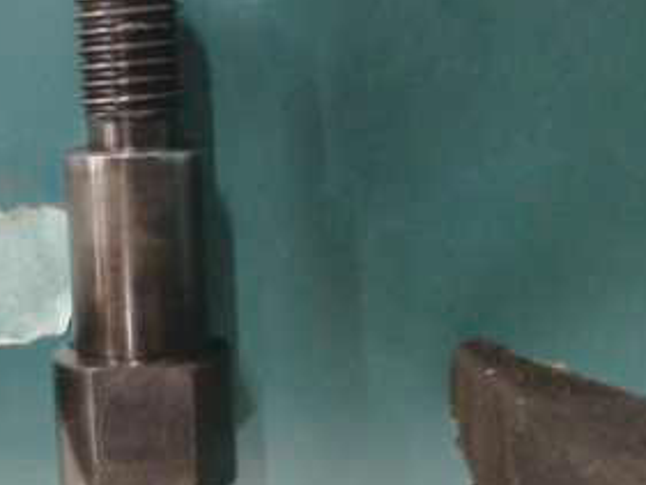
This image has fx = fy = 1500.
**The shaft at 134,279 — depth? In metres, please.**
About 0.146 metres

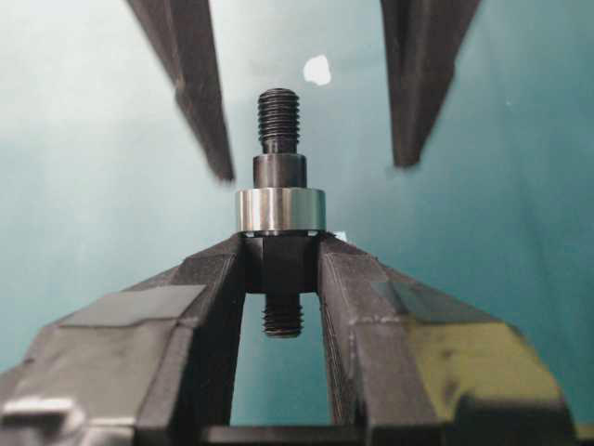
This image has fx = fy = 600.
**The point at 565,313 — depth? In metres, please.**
About 0.214 metres

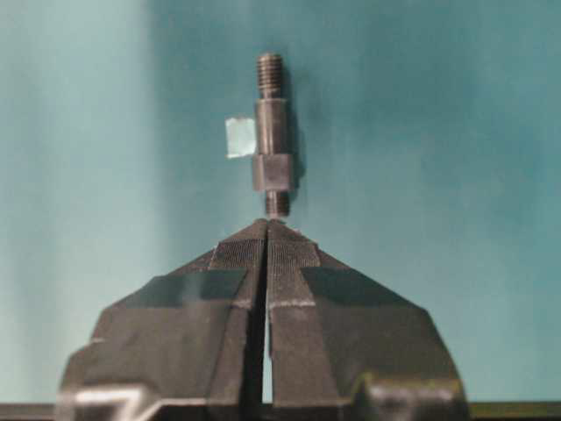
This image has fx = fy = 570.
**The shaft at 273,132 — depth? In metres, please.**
About 0.216 metres

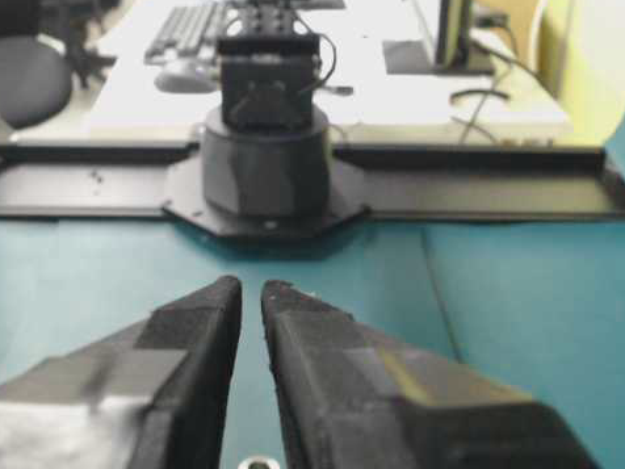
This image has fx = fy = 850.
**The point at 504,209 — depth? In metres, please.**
About 0.779 metres

